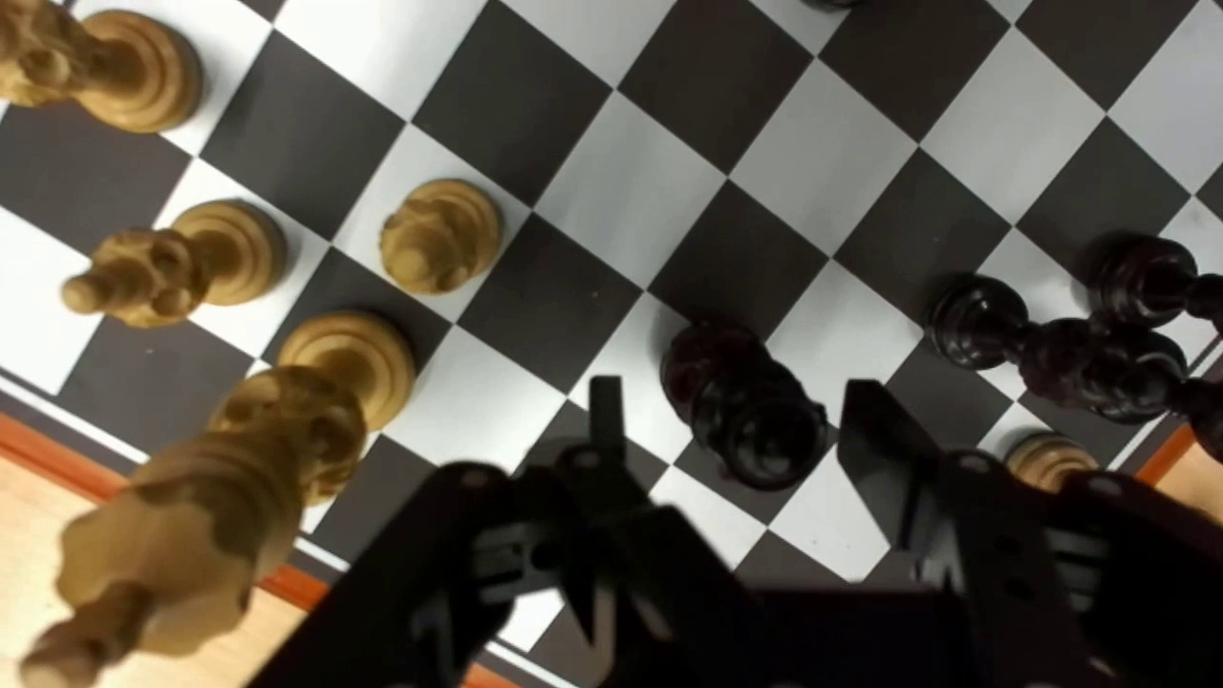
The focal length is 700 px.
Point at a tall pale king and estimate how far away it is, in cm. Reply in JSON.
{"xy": [190, 517], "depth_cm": 9.9}
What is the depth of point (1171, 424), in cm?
23.1
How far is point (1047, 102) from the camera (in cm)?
20.1
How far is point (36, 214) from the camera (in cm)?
18.6
